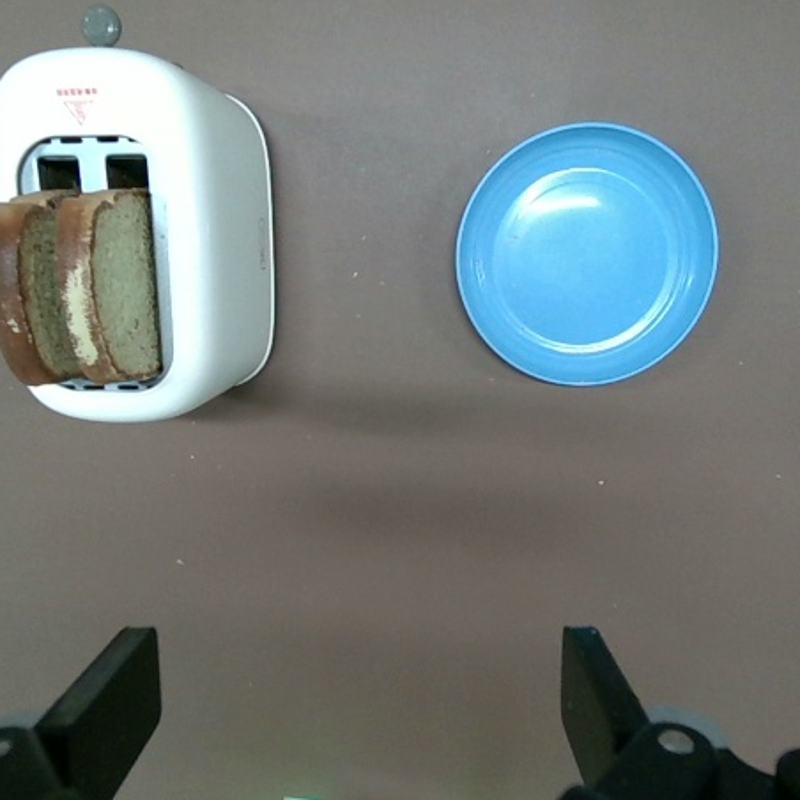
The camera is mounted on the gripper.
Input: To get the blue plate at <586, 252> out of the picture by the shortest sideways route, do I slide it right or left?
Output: right
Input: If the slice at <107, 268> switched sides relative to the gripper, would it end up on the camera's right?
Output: yes
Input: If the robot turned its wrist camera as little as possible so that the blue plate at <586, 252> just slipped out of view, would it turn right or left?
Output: left
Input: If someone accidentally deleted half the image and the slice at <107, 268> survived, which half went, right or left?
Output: right
